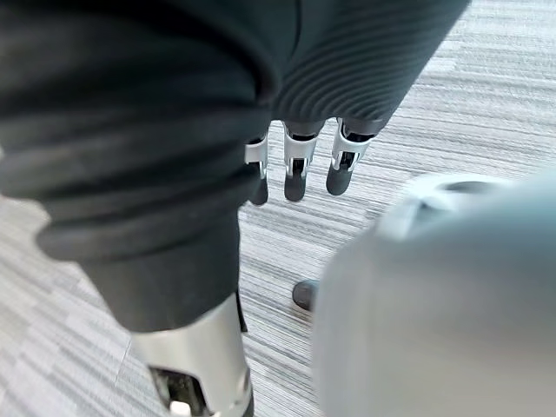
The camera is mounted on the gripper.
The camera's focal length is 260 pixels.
From where the camera stands, is the surface at (529, 263) or the surface at (332, 189) closer?
1: the surface at (529, 263)
2: the surface at (332, 189)
=> 1
For this image, determine the depth of the surface at (401, 263).
1: 9 centimeters
2: 53 centimeters
3: 30 centimeters
4: 16 centimeters
=> 1
So how far away from us is the surface at (109, 164) in this picture?
1: 3 centimeters
2: 4 centimeters
=> 2
From the surface at (109, 164), how far is the surface at (529, 263)?
1: 5 centimeters
2: 11 centimeters
=> 2
Estimate the camera's range to the surface at (225, 254).
1: 6 centimeters
2: 2 centimeters
3: 4 centimeters
=> 1
How far off is the surface at (367, 91) from whoever took this picture?
1: 5 centimeters
2: 8 centimeters
=> 2
Tell me if the surface at (366, 323) is nearer to the camera than 4 centimeters.
1: Yes
2: No
=> 2
